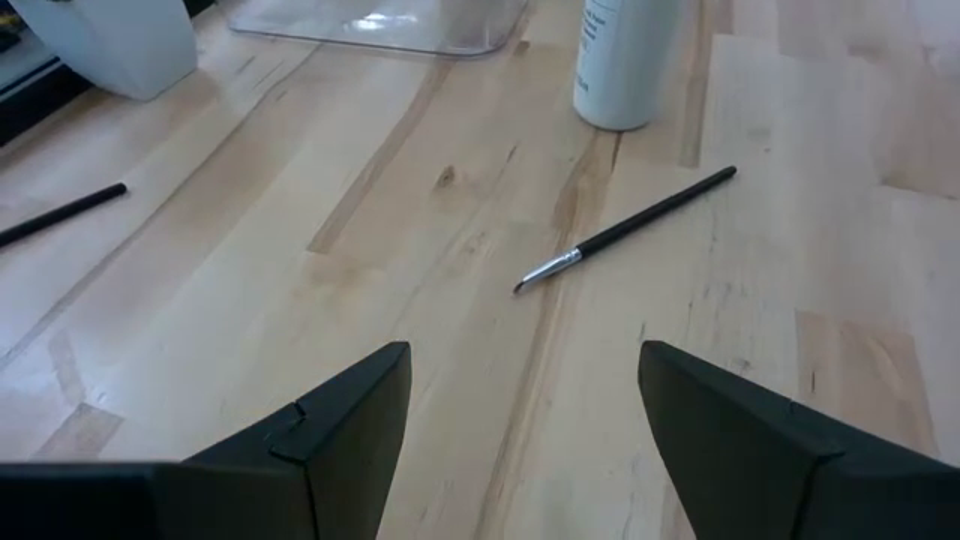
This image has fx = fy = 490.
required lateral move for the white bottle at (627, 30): Right.
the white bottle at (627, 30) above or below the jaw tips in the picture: Above.
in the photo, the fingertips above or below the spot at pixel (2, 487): Above.
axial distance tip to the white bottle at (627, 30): 161 millimeters.
